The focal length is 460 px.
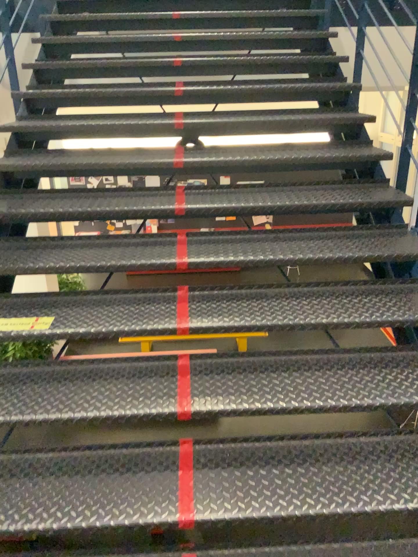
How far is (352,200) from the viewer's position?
238cm

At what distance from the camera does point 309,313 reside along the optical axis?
6.21ft

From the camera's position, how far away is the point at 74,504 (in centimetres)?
146

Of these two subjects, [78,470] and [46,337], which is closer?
[78,470]

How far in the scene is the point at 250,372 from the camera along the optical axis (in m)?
1.83

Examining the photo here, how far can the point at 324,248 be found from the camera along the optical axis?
2.14 m

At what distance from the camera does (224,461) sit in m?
1.61

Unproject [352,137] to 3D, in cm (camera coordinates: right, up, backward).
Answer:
(86, 80, -275)

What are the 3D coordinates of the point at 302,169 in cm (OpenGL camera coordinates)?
(52, 57, -257)

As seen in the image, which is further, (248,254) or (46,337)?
(248,254)

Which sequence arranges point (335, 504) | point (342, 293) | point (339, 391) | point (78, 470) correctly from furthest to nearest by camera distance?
point (342, 293), point (339, 391), point (78, 470), point (335, 504)

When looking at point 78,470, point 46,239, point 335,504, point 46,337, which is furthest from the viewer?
point 46,239

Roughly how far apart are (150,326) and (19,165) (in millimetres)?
1274

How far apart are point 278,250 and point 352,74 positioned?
1.67 metres

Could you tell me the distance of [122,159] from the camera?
2.59 m

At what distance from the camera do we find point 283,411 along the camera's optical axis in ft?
5.42

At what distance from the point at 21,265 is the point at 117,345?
698 millimetres

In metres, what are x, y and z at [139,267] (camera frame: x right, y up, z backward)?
(-0.32, 0.02, -2.16)

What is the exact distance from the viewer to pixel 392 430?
5.59 feet

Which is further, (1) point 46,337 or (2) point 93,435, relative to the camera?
(1) point 46,337

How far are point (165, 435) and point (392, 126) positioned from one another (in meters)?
2.05

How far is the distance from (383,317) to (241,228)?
0.80 metres

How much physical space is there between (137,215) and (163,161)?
448mm
